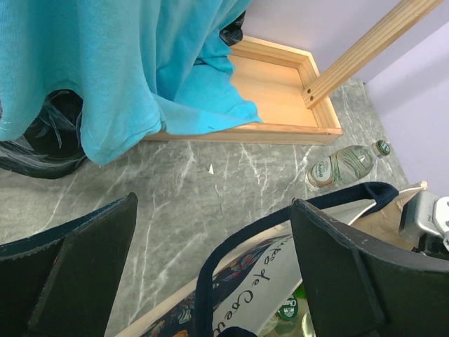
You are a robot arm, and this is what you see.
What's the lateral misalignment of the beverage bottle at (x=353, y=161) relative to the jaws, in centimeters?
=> right 23.0
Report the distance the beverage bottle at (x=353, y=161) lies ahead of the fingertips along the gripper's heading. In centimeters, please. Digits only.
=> 23.8
